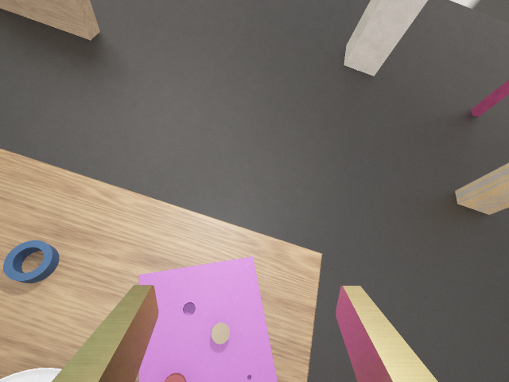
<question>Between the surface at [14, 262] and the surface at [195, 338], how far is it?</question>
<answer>around 25 cm</answer>
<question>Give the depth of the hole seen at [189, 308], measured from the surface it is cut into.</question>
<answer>around 1 cm</answer>
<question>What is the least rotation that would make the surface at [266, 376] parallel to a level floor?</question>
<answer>around 0°</answer>
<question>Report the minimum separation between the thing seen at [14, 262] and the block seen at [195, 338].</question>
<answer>around 12 cm</answer>
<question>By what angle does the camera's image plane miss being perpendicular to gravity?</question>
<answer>around 31°</answer>
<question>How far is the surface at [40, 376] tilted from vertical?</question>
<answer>around 65°</answer>
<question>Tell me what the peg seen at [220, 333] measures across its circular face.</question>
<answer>around 2 cm</answer>
